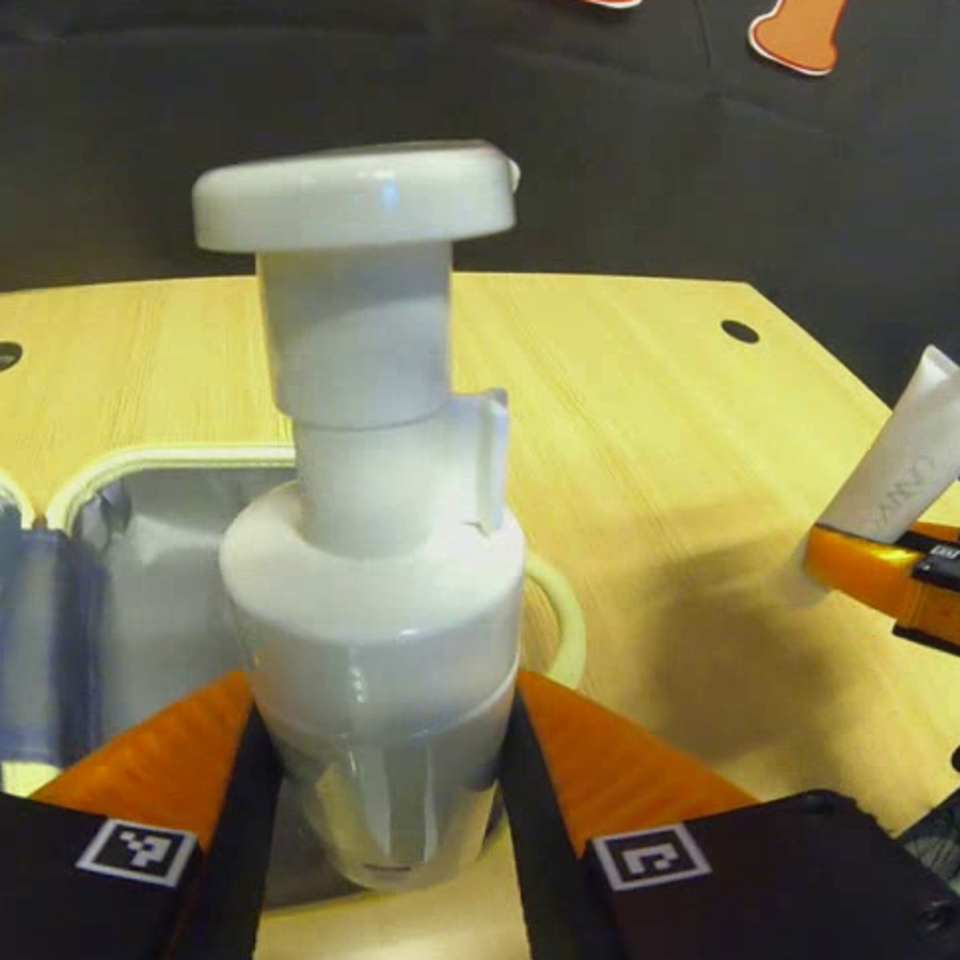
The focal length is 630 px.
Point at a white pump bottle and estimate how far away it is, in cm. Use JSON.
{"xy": [373, 557], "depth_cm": 8.9}
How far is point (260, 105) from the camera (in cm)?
50.7
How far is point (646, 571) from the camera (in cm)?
42.3
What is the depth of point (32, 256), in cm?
59.5
